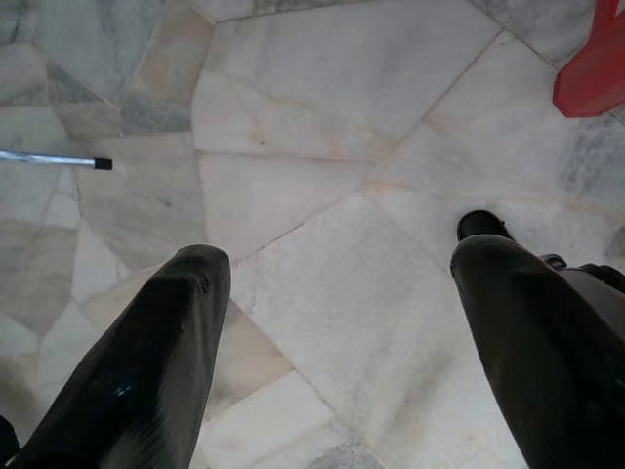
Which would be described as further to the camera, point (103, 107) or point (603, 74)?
point (103, 107)

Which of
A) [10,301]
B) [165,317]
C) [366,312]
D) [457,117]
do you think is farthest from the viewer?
[10,301]

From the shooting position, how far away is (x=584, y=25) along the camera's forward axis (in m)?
0.55

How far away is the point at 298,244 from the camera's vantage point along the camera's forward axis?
2.260 ft

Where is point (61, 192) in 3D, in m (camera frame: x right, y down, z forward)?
(-0.561, -0.093, 0.856)

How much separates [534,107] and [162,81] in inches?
25.13

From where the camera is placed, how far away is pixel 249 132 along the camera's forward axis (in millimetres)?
695

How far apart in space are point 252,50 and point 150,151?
277mm

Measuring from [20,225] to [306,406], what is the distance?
0.77m

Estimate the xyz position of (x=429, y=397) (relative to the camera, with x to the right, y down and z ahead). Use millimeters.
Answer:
(182, 264, 645)

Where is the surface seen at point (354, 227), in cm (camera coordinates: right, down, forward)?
(6.2, -1.4, 65.8)

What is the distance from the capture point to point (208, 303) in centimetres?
8.2

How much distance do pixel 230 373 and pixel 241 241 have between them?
257 mm

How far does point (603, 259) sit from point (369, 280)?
1.116 feet

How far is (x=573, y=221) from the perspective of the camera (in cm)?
57.5

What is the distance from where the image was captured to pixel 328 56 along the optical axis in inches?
25.36

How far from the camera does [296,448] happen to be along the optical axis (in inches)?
28.76

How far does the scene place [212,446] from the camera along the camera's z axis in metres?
0.79

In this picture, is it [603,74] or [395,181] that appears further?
[395,181]

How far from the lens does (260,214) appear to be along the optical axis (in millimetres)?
705

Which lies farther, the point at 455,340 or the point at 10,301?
the point at 10,301

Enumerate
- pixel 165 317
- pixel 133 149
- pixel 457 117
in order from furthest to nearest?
pixel 133 149, pixel 457 117, pixel 165 317
